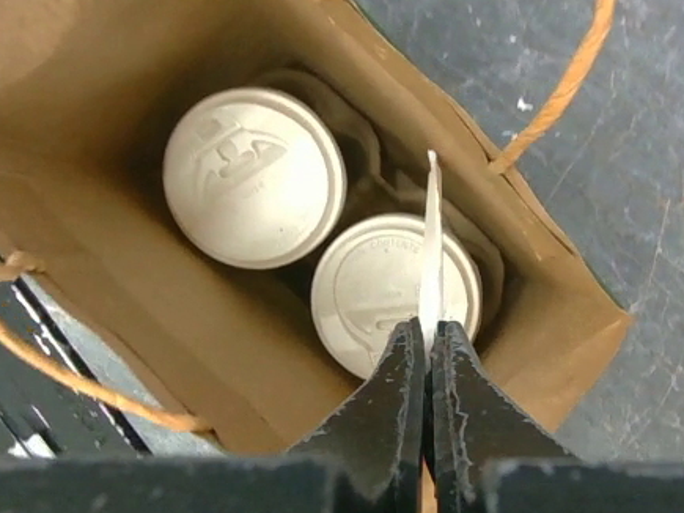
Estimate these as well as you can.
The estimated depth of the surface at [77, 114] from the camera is 12 inches.
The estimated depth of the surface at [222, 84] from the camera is 15 inches.
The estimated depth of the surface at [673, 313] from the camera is 18 inches.
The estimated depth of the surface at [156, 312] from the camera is 11 inches.
